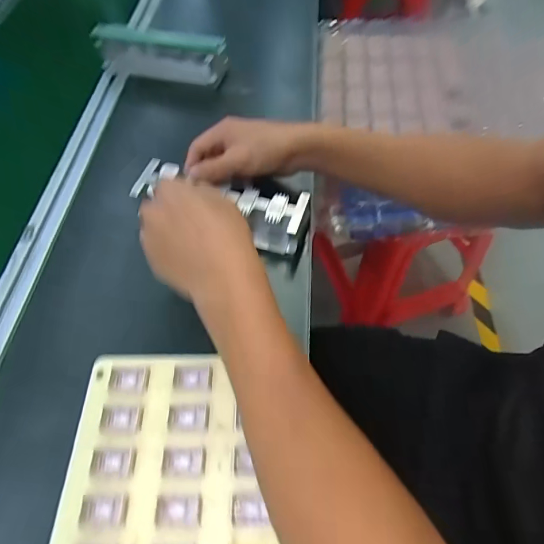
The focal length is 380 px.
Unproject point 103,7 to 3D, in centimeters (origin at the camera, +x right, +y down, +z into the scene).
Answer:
(-48.0, -75.5, 108.7)

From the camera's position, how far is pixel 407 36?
789 millimetres

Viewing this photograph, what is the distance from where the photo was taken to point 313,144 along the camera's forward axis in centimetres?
39.3

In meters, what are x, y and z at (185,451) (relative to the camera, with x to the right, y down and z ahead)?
(-0.068, 0.141, 0.299)

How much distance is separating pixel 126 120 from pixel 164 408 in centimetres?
51.2

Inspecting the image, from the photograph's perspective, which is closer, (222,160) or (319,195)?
(222,160)

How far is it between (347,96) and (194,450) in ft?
1.94

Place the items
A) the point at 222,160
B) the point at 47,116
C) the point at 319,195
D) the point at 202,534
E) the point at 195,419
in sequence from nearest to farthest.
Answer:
1. the point at 202,534
2. the point at 195,419
3. the point at 222,160
4. the point at 319,195
5. the point at 47,116

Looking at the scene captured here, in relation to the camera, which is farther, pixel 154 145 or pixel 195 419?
pixel 154 145

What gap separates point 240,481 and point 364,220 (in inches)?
19.45

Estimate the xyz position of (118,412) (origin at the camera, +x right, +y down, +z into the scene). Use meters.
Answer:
(-0.127, 0.116, 0.315)

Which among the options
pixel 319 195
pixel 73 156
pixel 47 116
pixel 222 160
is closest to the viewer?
pixel 222 160

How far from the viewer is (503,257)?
841mm

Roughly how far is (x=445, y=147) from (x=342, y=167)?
0.10m

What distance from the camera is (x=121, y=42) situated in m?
0.57

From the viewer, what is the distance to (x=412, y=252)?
82.7cm

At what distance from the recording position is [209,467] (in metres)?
0.29

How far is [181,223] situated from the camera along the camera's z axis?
27.6cm

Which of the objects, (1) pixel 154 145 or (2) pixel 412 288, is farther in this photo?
(2) pixel 412 288

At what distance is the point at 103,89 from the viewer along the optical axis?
0.58 m

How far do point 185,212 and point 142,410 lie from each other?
0.17 m

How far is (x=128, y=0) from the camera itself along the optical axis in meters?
1.03

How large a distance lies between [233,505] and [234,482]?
1.4 centimetres
